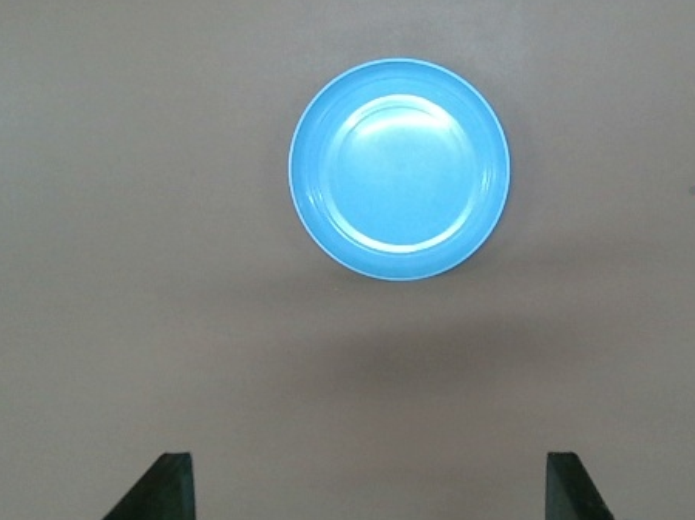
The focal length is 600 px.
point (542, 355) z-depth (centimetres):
56.8
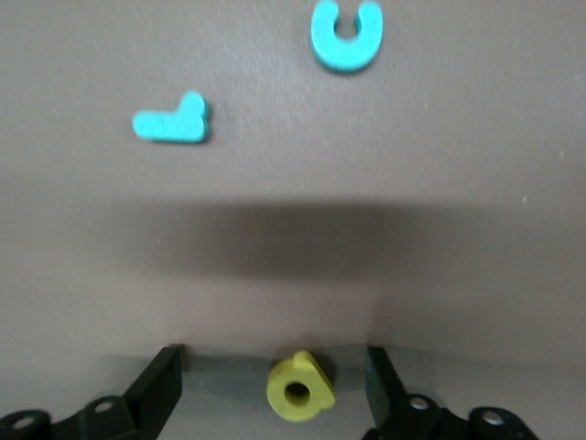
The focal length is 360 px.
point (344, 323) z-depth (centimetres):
14.7
